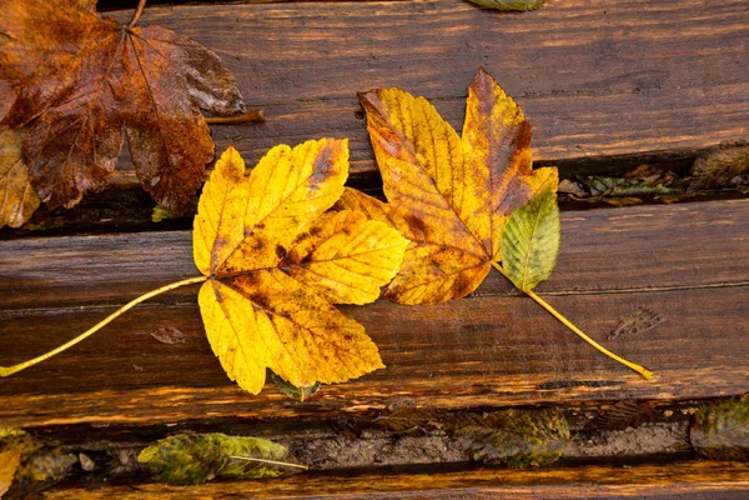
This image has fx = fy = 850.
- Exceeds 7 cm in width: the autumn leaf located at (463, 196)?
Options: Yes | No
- Yes
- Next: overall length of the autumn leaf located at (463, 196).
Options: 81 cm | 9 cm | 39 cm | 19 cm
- 19 cm
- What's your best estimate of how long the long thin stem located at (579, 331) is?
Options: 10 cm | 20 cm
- 10 cm
